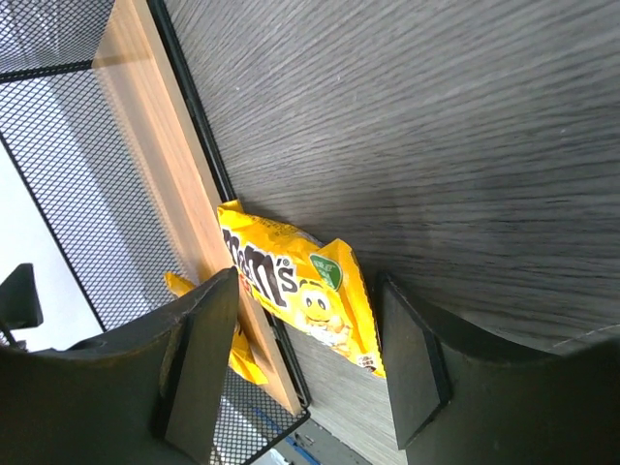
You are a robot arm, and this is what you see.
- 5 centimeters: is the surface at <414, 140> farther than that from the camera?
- Yep
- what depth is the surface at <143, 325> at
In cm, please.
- 9 centimeters
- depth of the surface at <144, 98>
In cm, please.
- 24 centimeters
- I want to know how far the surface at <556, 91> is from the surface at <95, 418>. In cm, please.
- 10 centimeters
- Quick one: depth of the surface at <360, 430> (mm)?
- 228 millimeters
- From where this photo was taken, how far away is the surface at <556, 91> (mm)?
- 79 millimeters
